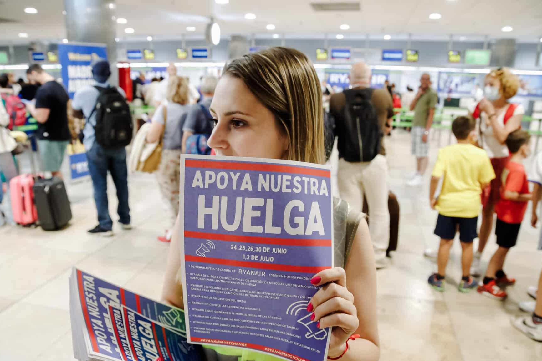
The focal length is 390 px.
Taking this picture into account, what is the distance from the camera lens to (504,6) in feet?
29.7

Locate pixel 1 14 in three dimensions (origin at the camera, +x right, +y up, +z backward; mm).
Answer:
(-7869, 4838, -11461)

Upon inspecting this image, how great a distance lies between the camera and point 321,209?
63 centimetres

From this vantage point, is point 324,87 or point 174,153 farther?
point 324,87

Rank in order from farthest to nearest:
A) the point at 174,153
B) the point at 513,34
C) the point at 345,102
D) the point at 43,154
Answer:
the point at 513,34, the point at 43,154, the point at 174,153, the point at 345,102

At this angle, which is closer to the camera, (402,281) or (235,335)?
(235,335)

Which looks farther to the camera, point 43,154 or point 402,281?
point 43,154

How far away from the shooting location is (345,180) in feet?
11.5

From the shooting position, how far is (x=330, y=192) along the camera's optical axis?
2.10 feet

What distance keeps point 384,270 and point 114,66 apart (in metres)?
5.31

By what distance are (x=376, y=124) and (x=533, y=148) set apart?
11.0 meters

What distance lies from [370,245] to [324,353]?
335 millimetres

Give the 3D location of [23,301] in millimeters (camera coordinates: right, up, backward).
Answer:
(-1926, -939, -2988)

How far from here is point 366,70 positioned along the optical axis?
3262 millimetres

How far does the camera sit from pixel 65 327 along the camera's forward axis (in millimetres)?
2673

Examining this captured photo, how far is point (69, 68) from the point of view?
5.40 m

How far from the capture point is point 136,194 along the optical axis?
603cm

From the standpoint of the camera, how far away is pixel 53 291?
3.15 metres

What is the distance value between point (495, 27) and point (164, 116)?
12.8 m

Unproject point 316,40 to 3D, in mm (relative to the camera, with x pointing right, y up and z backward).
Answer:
(2151, 6576, -18870)

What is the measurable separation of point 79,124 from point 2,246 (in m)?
2.40

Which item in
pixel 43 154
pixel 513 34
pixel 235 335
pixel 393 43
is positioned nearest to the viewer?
pixel 235 335

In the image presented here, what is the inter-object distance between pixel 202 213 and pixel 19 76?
2634 cm
